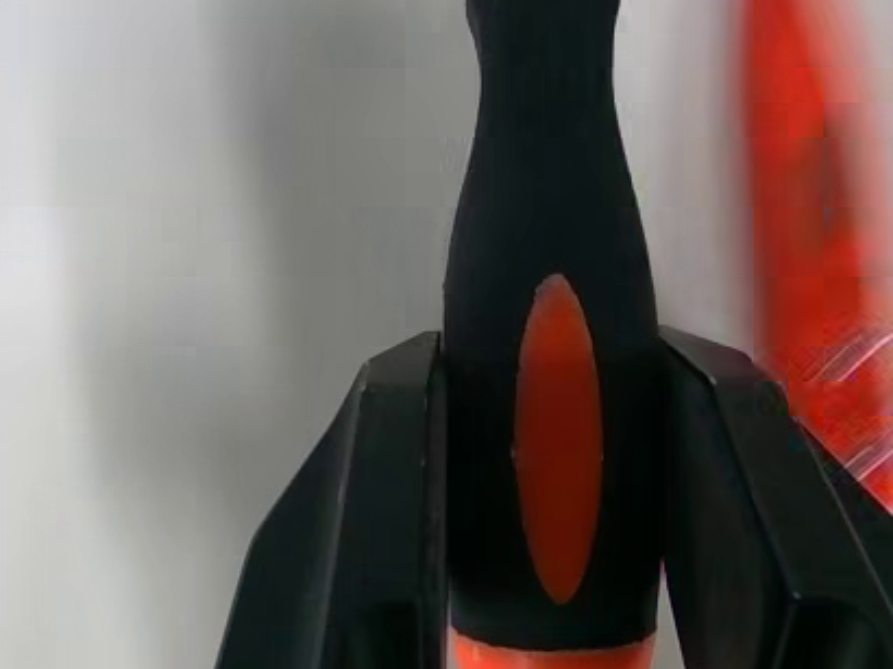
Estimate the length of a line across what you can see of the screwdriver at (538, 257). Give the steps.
Real size ≈ 2.1 cm
Opposite edges: (447, 260), (647, 255)
Size in the image = √((647 - 447)² + (260 - 255)²) = 200 px
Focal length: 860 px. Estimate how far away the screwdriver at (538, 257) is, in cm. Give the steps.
Depth = focal length · real size / size in the image = 860 · 2.1 / 200 = 9.0 cm
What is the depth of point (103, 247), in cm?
10.6
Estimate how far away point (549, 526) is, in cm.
8.2
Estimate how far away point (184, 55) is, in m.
0.108
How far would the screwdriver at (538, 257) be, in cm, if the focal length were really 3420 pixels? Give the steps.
Depth = focal length · real size / size in the image = 3420 · 2.1 / 200 = 35.9 cm
